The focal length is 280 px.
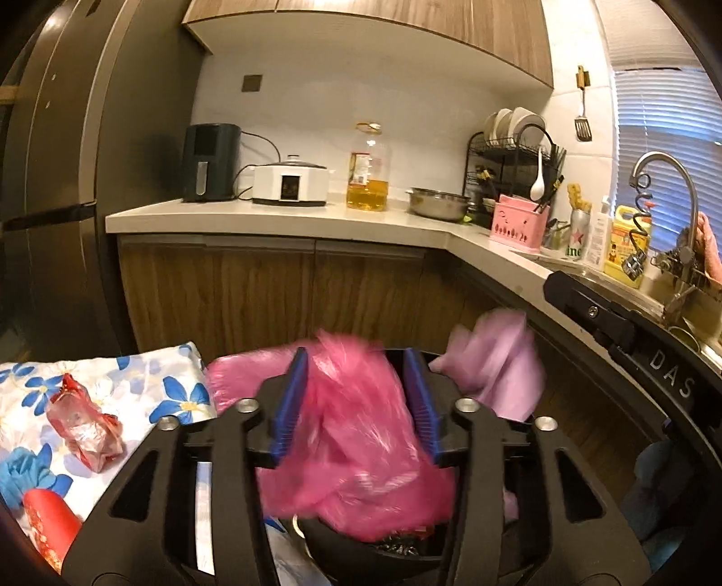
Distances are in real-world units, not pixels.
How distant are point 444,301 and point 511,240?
0.252 m

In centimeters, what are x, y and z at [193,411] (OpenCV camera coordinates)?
(-18.8, 14.3, 25.0)

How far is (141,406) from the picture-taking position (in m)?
0.228

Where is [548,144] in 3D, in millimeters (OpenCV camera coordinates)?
(778, -583, 807)

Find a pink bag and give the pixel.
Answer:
(352, 432)

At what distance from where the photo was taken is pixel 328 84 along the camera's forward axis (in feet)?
3.143

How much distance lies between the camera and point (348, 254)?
68.7 cm

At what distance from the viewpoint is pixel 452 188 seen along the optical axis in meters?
1.210

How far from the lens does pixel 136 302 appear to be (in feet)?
2.090

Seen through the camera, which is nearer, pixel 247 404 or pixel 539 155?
pixel 247 404

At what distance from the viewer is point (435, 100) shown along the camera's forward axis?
1.037 m

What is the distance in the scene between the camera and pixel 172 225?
1.872 ft

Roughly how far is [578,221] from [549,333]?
24.84 inches

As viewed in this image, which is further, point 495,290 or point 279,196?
point 279,196

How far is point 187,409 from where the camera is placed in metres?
0.250

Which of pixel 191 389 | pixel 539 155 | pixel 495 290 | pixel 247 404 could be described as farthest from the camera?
pixel 539 155

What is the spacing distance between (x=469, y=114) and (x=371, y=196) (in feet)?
2.401

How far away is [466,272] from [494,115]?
0.775 m
